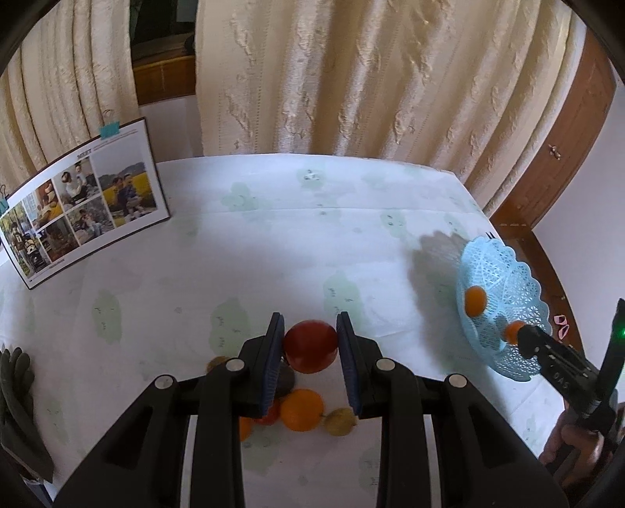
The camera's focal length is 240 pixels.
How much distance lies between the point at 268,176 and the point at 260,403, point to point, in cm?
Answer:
34.0 cm
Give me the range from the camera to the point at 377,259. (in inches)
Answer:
11.8 in
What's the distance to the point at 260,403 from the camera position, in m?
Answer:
0.065 m
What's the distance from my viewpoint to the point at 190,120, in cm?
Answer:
50.8 cm
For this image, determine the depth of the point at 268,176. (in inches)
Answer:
13.9 in
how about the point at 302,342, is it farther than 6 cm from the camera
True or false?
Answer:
True
